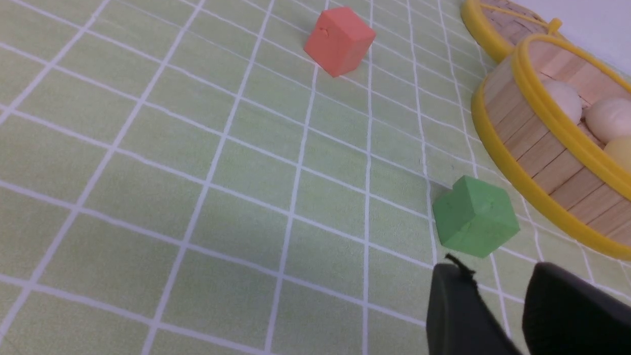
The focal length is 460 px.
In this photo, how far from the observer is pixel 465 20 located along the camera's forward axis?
57.9 centimetres

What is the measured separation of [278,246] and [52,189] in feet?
0.341

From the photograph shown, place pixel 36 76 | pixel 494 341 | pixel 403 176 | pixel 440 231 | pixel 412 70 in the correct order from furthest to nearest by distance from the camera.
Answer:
pixel 412 70, pixel 403 176, pixel 440 231, pixel 36 76, pixel 494 341

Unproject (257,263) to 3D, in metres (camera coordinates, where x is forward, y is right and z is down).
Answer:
(0.220, -0.028, 0.041)

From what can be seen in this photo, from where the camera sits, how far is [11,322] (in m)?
0.160

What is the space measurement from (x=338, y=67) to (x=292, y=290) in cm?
19.5

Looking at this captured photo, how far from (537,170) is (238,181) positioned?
247 mm

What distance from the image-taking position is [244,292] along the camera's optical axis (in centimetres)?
20.7

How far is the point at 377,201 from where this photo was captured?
290 mm

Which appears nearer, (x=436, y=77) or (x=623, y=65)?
(x=436, y=77)

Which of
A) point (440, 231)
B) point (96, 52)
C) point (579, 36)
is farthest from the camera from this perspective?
point (579, 36)

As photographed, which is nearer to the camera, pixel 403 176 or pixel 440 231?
pixel 440 231

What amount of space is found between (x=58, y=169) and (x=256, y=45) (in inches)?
7.01

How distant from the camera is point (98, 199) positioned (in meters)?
0.204

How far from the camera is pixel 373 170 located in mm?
308

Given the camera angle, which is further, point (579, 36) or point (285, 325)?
point (579, 36)

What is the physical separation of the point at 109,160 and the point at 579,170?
320 mm

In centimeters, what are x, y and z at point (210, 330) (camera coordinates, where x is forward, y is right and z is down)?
(18.9, -4.3, 6.3)

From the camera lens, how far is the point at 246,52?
1.077ft

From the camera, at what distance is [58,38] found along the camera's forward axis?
10.06 inches

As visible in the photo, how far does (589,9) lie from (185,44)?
70.8 centimetres

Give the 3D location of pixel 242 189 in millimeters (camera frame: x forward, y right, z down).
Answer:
(246, -39, 6)

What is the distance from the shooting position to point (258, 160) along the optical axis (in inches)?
10.45
